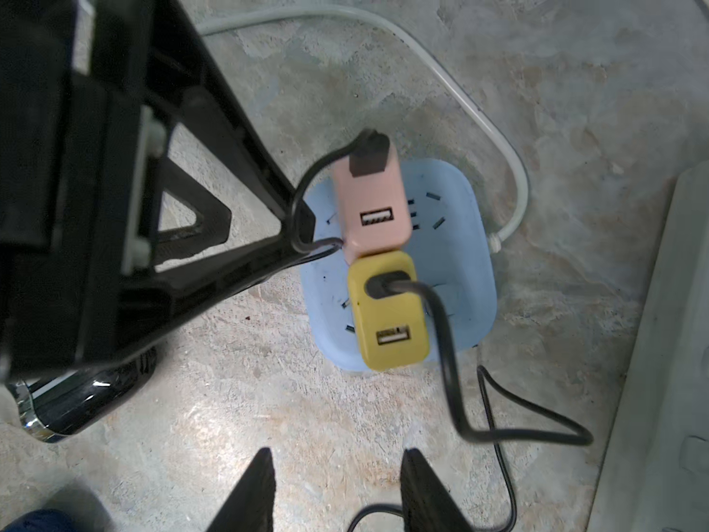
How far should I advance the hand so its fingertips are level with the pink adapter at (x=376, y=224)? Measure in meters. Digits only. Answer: 0.054
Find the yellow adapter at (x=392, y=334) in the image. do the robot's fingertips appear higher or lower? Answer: Lower
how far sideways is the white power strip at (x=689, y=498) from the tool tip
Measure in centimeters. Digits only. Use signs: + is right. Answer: 16.9
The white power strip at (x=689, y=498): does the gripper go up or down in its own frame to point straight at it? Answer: down
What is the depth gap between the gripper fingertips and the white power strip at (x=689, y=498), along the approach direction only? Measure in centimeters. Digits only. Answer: 3.3
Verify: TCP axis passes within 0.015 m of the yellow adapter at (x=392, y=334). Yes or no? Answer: No
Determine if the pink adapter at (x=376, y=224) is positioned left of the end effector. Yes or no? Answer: No
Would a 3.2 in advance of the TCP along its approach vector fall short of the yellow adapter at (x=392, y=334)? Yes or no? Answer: No
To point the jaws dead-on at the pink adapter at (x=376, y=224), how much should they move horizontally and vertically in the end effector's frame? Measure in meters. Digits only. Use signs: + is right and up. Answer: [0.016, 0.053]
